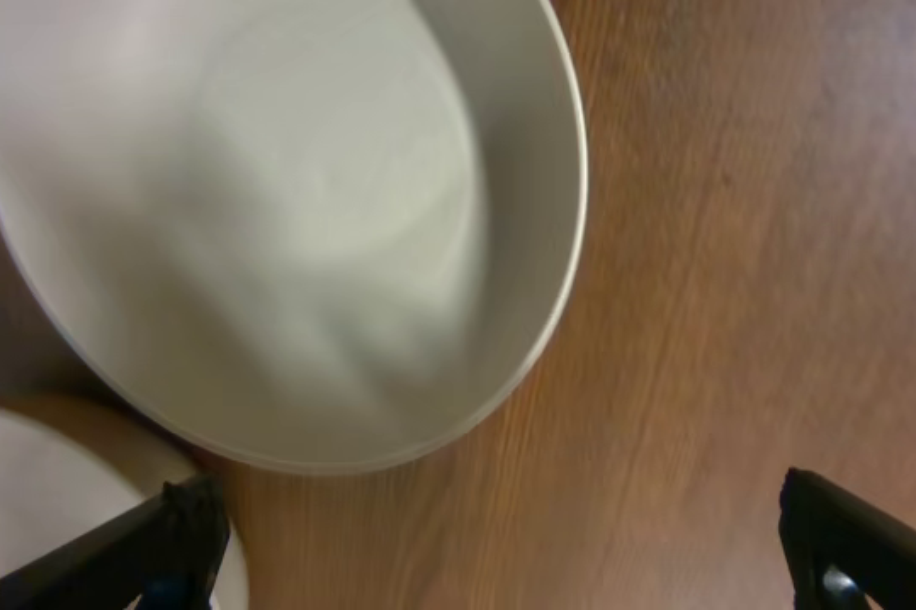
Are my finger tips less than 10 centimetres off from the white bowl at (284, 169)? No
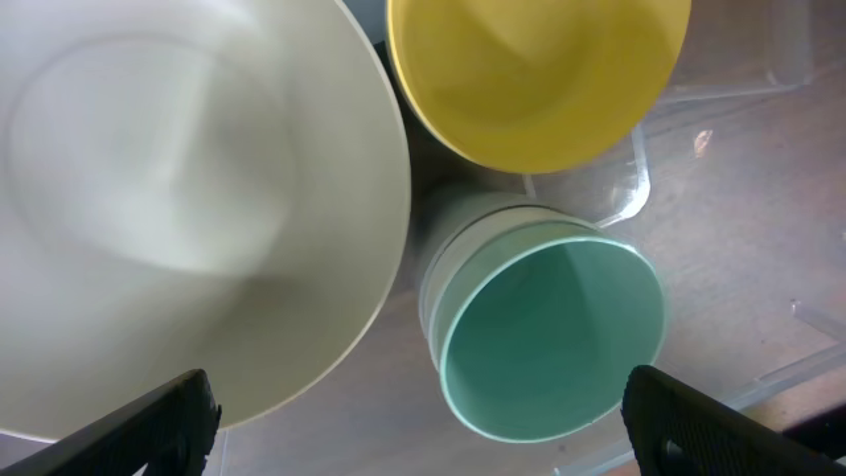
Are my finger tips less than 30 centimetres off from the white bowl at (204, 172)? Yes
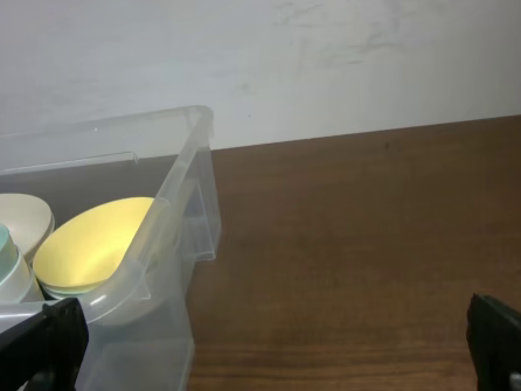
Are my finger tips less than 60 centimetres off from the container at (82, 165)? Yes
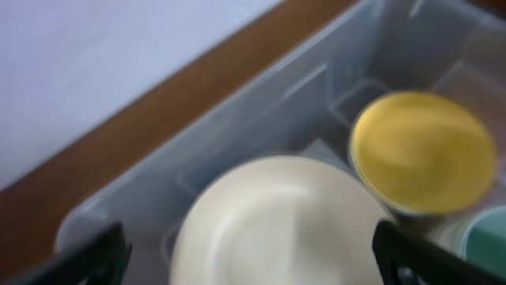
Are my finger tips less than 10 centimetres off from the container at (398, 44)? No
